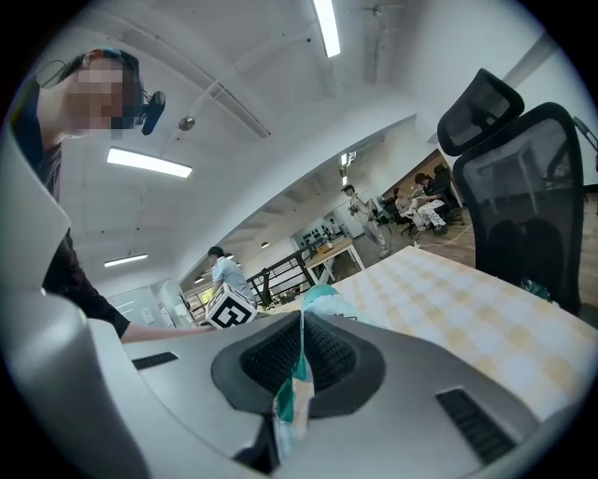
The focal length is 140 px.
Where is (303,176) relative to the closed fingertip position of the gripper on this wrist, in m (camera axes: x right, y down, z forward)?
(0.016, -1.313, 2.436)

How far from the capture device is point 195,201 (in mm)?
3221

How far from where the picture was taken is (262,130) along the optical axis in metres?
2.403

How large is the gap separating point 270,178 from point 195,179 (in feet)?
6.617

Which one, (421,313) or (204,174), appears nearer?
(421,313)

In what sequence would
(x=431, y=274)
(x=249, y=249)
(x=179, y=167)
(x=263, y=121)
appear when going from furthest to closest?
1. (x=249, y=249)
2. (x=263, y=121)
3. (x=179, y=167)
4. (x=431, y=274)

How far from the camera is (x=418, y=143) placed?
229.9cm

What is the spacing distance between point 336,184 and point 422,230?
3.249 meters

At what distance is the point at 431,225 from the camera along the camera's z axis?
2.133 metres

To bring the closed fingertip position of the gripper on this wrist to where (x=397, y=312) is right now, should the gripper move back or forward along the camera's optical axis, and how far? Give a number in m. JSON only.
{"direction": "forward", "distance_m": 0.166}

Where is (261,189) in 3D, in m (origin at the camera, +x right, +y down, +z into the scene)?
(-0.873, -1.111, 2.791)

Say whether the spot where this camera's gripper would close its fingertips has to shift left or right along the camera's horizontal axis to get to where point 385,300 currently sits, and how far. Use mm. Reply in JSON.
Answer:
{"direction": "right", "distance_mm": 235}

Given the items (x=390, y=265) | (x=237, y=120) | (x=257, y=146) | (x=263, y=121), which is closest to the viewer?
(x=390, y=265)

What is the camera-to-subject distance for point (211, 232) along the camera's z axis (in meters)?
3.290

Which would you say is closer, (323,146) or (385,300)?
(385,300)

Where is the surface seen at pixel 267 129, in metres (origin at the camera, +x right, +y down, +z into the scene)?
(-0.749, -2.413, 2.498)

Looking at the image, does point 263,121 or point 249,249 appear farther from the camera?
point 249,249

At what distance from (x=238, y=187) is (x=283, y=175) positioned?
111.3 centimetres

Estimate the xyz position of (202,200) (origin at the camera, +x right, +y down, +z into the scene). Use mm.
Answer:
(-2648, -1100, 3181)

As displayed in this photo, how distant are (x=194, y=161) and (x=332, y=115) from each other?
3.023 meters

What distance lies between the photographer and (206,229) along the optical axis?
332.0 centimetres

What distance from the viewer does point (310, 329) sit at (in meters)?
0.092

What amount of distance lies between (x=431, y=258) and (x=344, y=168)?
516.6 cm

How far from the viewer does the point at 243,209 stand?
9.696 ft

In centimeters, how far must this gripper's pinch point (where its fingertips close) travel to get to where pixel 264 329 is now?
3.4

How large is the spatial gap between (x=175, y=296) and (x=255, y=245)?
3.642 metres

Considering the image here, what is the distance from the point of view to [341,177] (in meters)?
4.768
